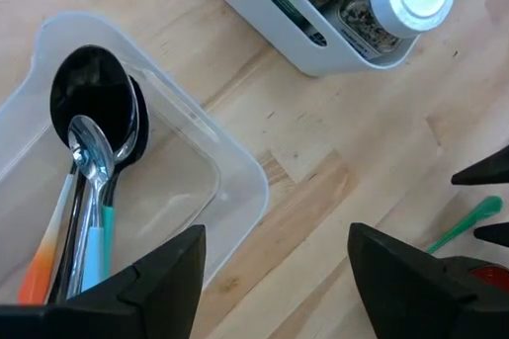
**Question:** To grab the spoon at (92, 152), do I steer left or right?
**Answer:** left

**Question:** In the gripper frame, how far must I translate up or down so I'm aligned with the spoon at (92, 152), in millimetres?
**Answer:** up by 6

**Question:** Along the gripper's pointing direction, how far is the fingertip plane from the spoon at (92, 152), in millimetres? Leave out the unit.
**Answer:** 89

